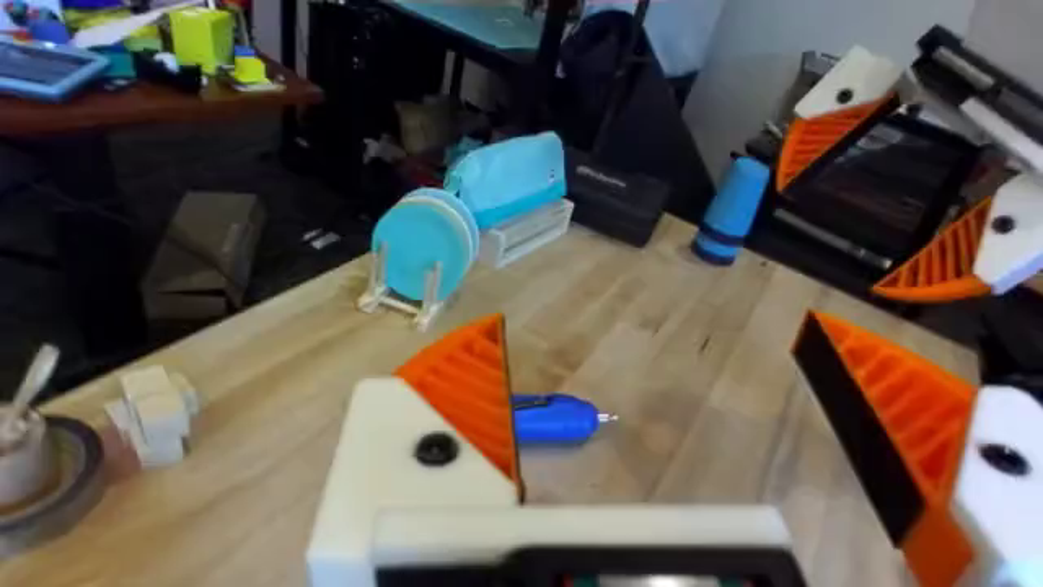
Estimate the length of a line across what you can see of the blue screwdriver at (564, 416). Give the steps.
True size ~ 4.5 cm
Endpoints: (564, 395), (566, 443)
Size in the image = sqrt((566 - 564)**2 + (443 - 395)**2) = 48 px
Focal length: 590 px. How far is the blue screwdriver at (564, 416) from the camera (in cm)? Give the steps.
Depth = focal length * true size / size in the image = 590 * 4.5 / 48 = 55.3 cm
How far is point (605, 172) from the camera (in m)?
1.014
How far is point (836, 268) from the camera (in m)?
1.662
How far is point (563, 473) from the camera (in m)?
0.551
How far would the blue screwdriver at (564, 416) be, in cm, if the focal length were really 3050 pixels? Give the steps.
Depth = focal length * true size / size in the image = 3050 * 4.5 / 48 = 285.9 cm
